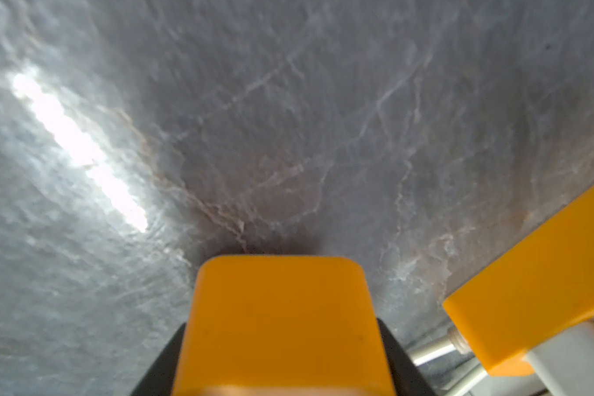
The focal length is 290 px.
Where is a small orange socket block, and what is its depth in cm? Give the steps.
Location: (283, 369)
Opposite edges: (182, 345), (382, 345)
Apparent span = 382 - 182 = 200 px
Actual span ≈ 4.5 cm
Distance from the camera = focal length × actual span / apparent span = 290 × 4.5 / 200 = 6.5 cm
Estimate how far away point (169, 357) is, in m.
0.078
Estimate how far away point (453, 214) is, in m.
0.104
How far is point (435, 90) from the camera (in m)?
0.071
